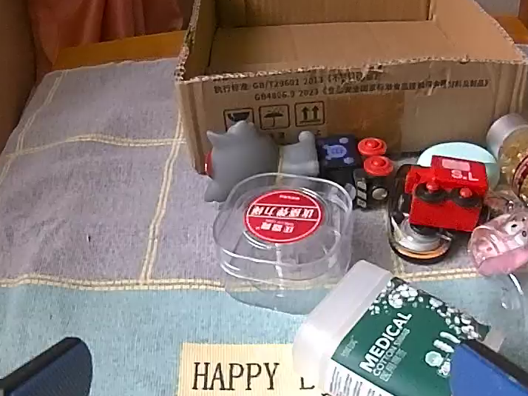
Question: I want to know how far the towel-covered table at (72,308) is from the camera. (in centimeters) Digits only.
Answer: 31.4

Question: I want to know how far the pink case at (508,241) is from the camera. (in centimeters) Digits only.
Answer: 29.9

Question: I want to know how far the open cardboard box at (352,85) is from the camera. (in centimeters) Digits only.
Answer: 36.0

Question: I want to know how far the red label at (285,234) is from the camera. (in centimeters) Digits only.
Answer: 29.7

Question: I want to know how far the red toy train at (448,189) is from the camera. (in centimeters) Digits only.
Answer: 31.7

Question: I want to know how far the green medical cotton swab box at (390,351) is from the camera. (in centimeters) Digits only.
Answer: 23.3

